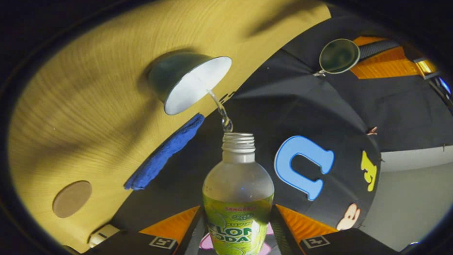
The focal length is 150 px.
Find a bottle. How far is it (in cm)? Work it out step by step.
Position in the image: (238, 186)
Edges: (203, 196), (273, 196)
Apparent size = 273 − 203 = 70 px
Actual size ≈ 5.4 cm
Distance = focal length × actual size / apparent size = 150 × 5.4 / 70 = 11.6 cm
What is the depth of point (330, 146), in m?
0.562
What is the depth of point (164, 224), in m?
0.095
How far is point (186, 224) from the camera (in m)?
0.099
